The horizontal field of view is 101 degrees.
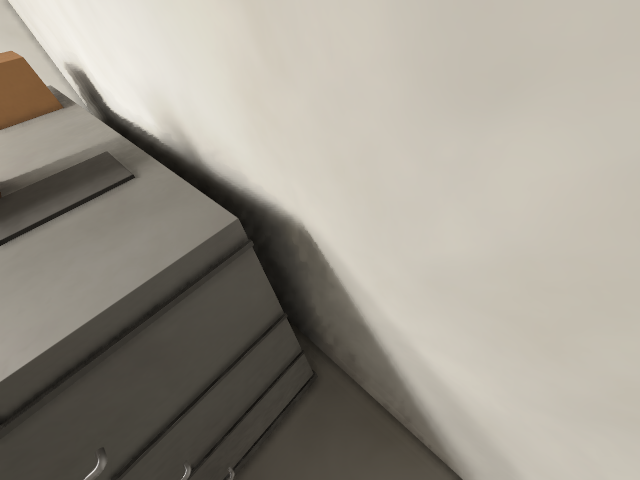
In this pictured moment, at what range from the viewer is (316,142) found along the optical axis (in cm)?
42.5

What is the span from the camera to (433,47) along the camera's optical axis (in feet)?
0.773

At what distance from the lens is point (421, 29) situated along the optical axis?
0.234 m

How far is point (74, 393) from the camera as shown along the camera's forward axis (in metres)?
0.470

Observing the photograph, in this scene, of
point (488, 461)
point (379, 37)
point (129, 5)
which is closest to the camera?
point (379, 37)

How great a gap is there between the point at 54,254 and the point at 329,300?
0.680 meters

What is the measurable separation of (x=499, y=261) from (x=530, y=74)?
0.202 meters

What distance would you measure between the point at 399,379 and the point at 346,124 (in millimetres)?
804

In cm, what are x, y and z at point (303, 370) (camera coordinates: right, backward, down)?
(-7.5, -121.3, 59.5)

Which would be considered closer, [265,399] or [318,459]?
[265,399]

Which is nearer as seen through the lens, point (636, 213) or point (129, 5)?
point (636, 213)

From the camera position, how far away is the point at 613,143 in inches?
7.64

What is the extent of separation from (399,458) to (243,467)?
0.675 metres

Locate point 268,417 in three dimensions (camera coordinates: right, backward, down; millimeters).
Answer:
(-224, -1158, 773)

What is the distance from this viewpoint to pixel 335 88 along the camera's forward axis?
0.336 meters

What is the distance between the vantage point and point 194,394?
716 mm

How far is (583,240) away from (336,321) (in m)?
0.774

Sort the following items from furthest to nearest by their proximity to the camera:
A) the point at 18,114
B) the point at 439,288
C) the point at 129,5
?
1. the point at 18,114
2. the point at 129,5
3. the point at 439,288

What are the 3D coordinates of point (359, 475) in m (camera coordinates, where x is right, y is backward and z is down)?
(0.163, -1.097, 0.972)

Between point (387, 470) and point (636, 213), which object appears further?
point (387, 470)

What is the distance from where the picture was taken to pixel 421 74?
25.6 centimetres

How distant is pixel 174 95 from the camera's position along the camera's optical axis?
2.349ft

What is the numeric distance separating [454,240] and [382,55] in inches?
9.23
